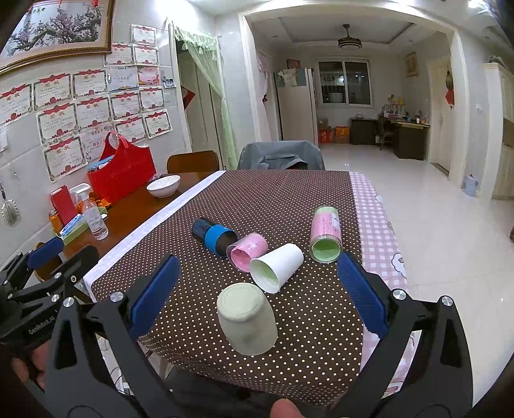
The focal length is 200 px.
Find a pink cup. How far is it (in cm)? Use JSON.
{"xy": [250, 247], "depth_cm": 38.1}
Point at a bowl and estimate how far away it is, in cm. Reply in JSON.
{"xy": [170, 185], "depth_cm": 80.3}
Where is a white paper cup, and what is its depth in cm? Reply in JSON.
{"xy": [286, 256], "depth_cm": 34.4}
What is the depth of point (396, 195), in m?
1.904
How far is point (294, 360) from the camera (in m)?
0.210
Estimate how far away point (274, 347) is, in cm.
23.6
